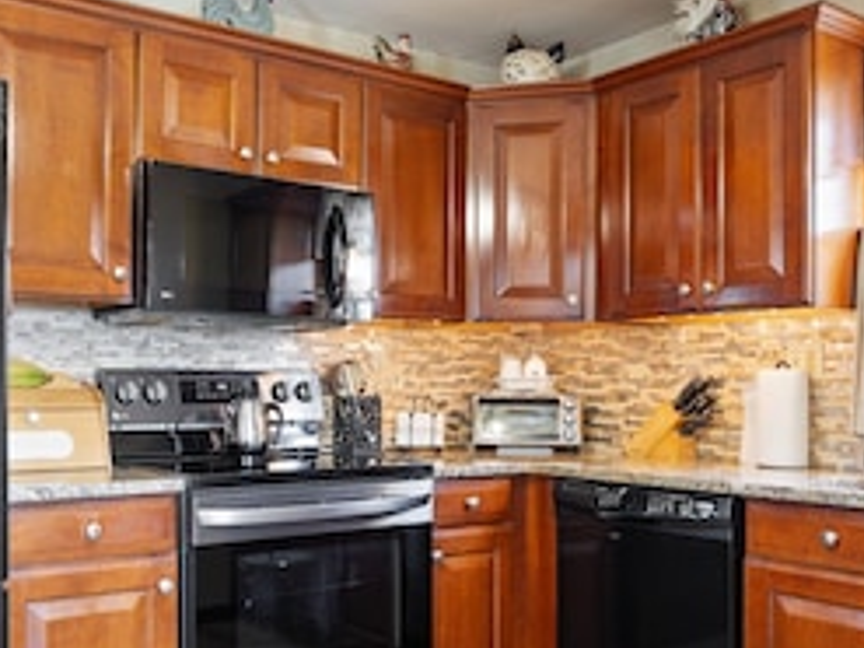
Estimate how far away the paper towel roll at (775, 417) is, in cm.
310.0
